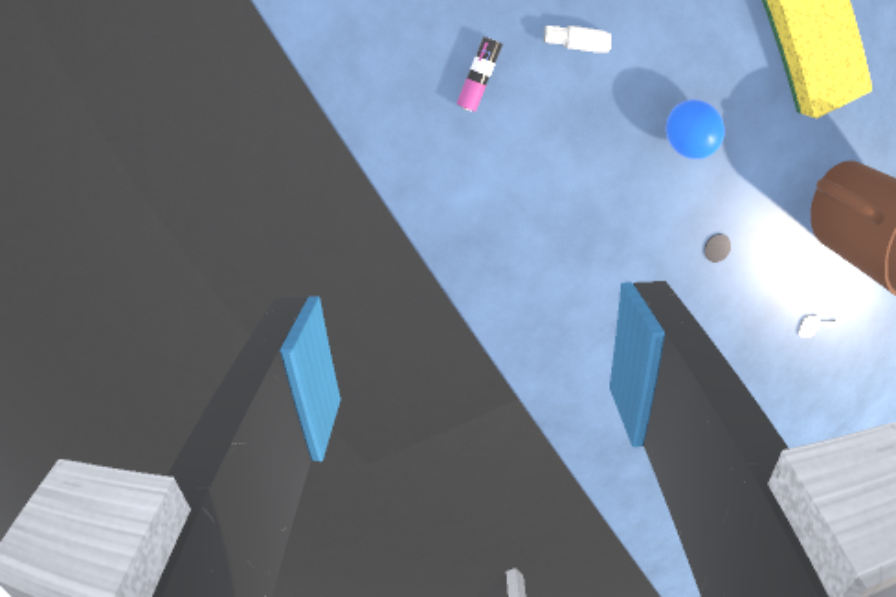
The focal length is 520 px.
In the direction the gripper is pointing, how far off is the ball? Report lengths in cm. 24.5 centimetres.
The ball sideways from the fingers: how far? Report lengths in cm. 15.5 centimetres right.
Estimate the left/right move needed to align the gripper with the sponge seen at column 817, row 37. Report lengths in cm. 26.3 centimetres right.
Teleop check — nudging the hand 50 centimetres forward, would it still be short of the sponge seen at column 817, row 37? (Y/N) N.
Looking at the image, how far left or right of the fingertips is the battery? Report lengths in cm. 1.1 centimetres right.
Is the coin positioned to the left or right of the gripper in this frame? Right.
Want to know: the plug or the mug, nearer the gripper tips? The plug.
how far do the fingers have to go forward to get to the battery
Report lengths in cm. 27.0 centimetres.
